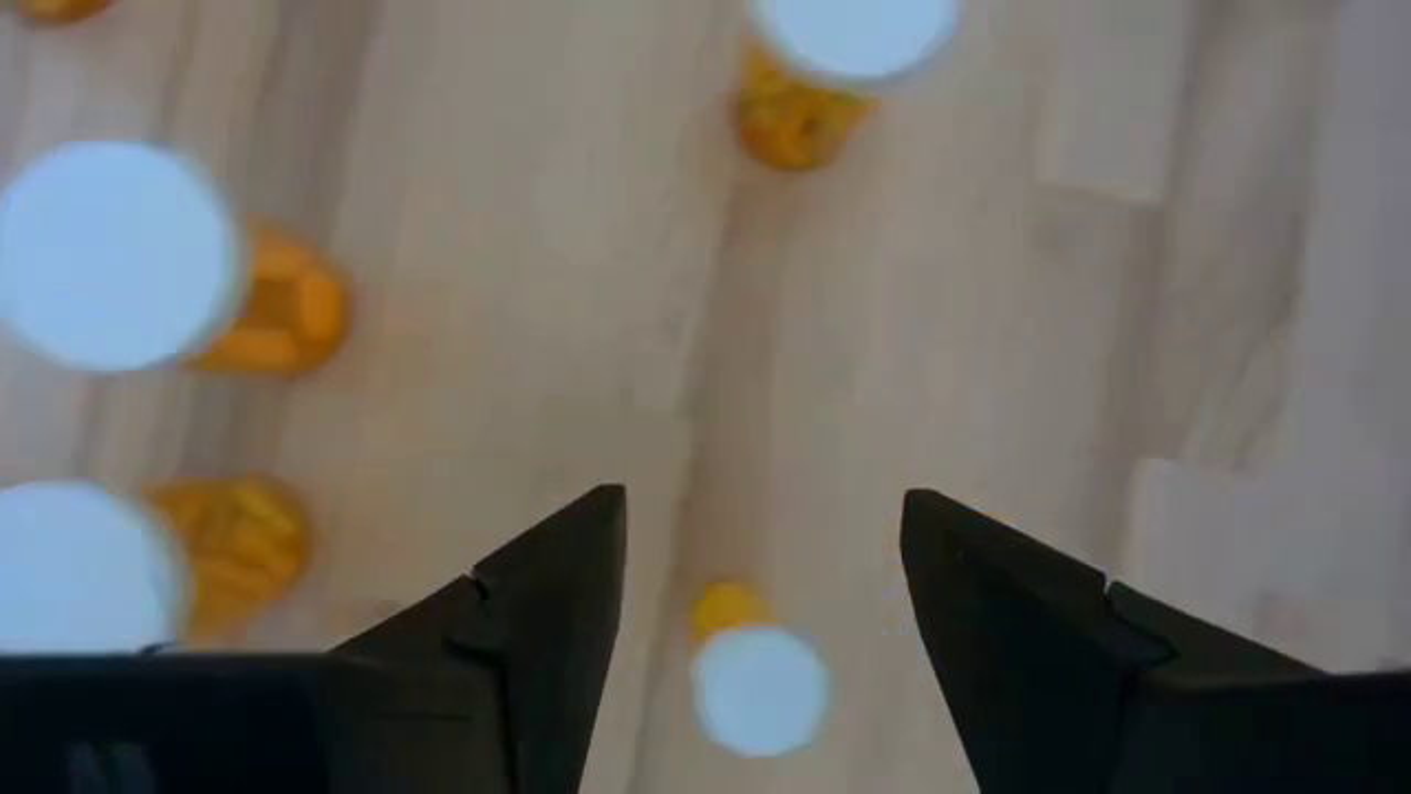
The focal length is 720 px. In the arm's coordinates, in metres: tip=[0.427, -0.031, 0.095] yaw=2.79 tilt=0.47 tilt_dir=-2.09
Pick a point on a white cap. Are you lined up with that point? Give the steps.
White cap: pixel (124, 279)
Spot straight below the gripper: (718, 506)
Offset right in the image: about -0.121 m
Offset up in the image: about 0.045 m
Image right, in the arm's axes = (cos(yaw), sin(yaw)) = (cos(2.79), sin(2.79)) = (-0.939, 0.344)
Image up, in the arm's axes = (-sin(yaw), cos(yaw)) = (-0.344, -0.939)
Move = offset right * image right + offset up * image up = -0.121 * (-0.939, 0.344) + 0.045 * (-0.344, -0.939) = (0.098, -0.084) m
New position = tip + move = (0.427, -0.031) + (0.098, -0.084) = (0.525, -0.115) m
Distance to move = sqrt(0.098^2 + (-0.084)^2) = 0.129 m
Lined up (within 0.02 m)? 0.129 >= 0.02, so no
